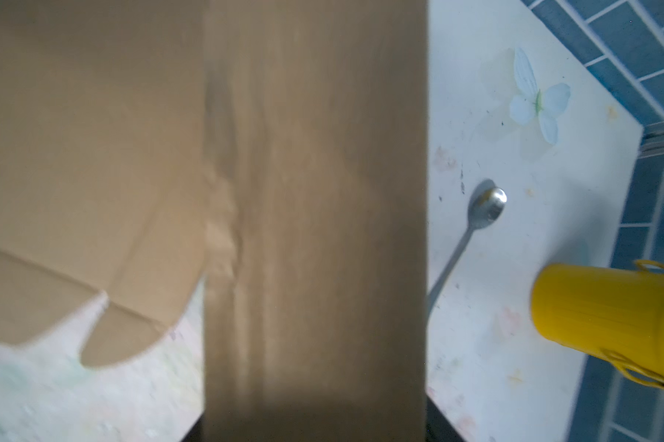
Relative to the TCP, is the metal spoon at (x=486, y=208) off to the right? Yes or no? yes
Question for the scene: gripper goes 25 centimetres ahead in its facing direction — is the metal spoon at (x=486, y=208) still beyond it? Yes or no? no
